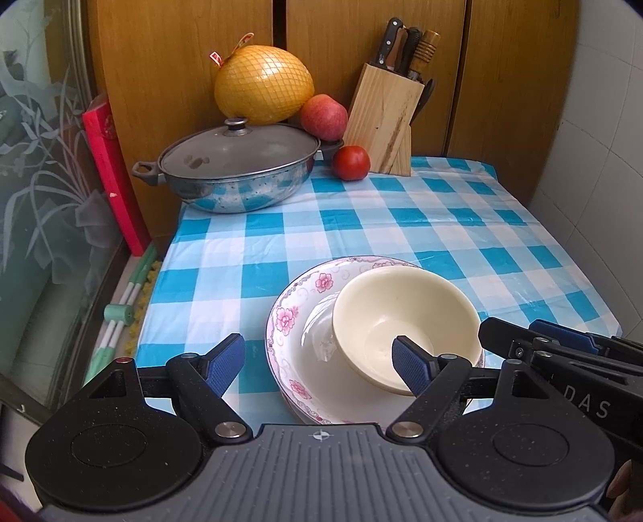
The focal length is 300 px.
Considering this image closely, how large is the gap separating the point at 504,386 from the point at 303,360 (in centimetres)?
17.9

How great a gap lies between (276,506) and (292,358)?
0.640 feet

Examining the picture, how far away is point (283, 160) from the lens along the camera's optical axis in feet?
1.28

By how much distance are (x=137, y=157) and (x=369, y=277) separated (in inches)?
24.41

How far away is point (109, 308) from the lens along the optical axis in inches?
24.73

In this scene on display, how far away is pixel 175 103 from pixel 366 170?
0.41m

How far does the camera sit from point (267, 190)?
0.40 meters

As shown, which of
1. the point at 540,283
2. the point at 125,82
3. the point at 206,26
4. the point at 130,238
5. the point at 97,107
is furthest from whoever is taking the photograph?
the point at 130,238

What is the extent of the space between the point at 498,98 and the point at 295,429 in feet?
2.56

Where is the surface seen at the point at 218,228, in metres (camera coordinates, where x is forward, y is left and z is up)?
(0.415, 0.148, 0.063)

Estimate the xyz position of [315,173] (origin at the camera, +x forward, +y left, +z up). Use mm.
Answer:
(554, 10, 190)

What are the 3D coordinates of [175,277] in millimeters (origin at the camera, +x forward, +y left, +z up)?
(341, 180, -7)

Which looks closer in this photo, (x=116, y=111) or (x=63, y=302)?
(x=116, y=111)

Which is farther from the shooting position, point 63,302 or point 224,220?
point 63,302

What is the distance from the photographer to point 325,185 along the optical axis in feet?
1.70

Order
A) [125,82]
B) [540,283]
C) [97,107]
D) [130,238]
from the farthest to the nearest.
[130,238] → [97,107] → [125,82] → [540,283]

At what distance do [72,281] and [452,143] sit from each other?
99.2 centimetres

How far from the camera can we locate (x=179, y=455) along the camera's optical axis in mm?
49

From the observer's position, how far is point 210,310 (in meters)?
0.31

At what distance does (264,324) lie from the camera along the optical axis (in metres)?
0.30

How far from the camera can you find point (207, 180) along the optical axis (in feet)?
1.18

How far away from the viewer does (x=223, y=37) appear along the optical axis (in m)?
0.42

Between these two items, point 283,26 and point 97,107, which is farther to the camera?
point 97,107
